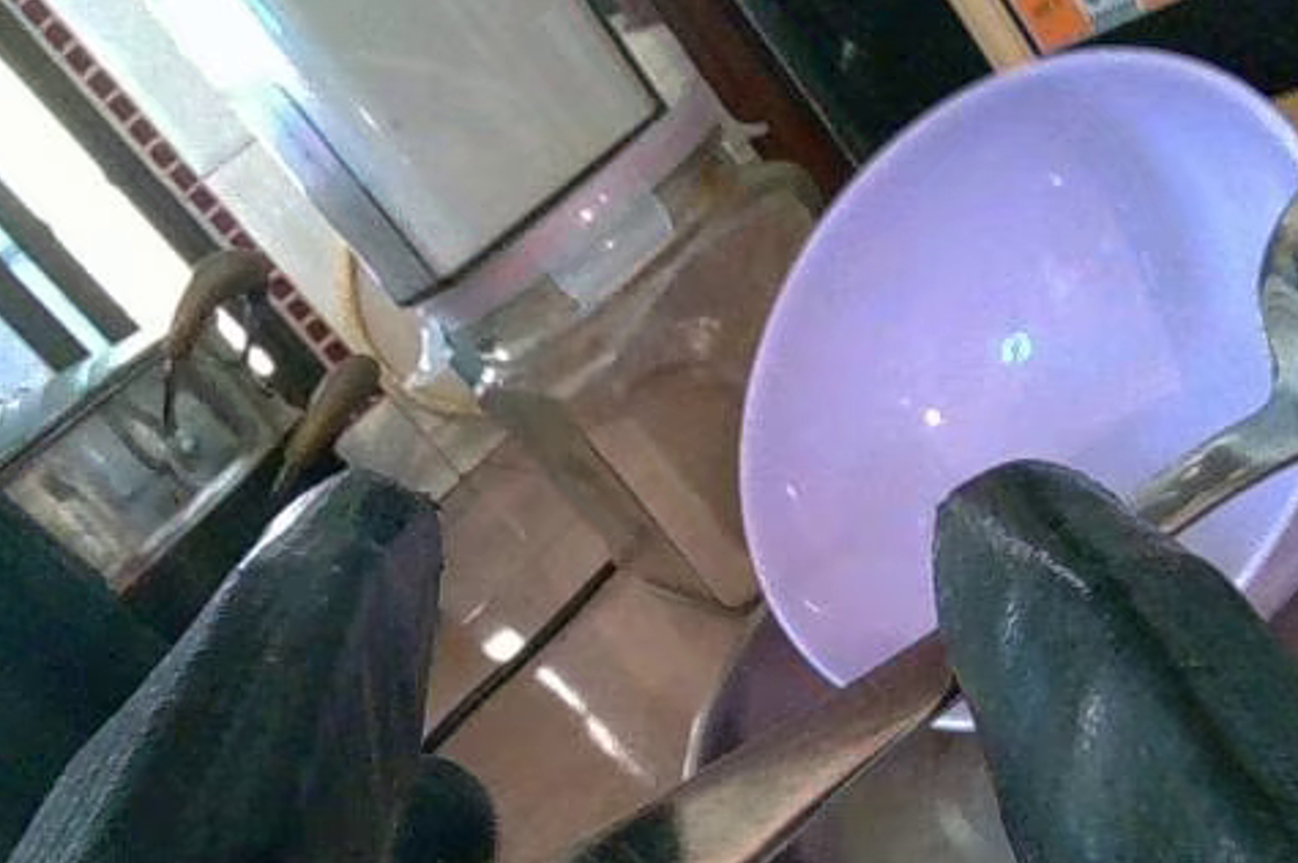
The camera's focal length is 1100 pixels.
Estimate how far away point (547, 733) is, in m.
0.405
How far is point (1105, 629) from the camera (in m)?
0.073
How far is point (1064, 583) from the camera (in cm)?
7.9
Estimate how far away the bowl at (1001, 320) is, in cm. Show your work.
True size ≈ 14.2 cm
Edges: (742, 499), (1287, 125)
Apparent size = √((1287 - 742)² + (499 - 125)²) = 661 px
Depth = focal length · true size / apparent size = 1100 · 14.2 / 661 = 23.6 cm
